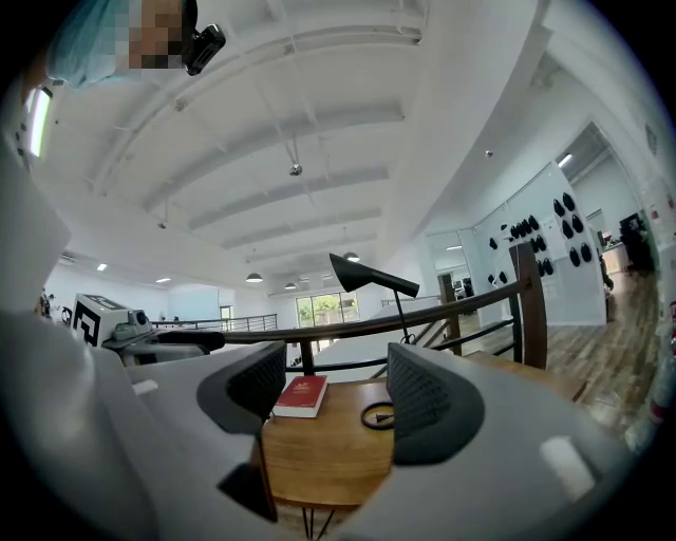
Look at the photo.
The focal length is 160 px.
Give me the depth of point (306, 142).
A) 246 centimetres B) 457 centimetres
A
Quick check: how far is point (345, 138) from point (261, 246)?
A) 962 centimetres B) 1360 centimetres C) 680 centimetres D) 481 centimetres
D
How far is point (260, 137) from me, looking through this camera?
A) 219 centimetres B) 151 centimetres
A
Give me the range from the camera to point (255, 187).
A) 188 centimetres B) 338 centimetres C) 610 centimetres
B
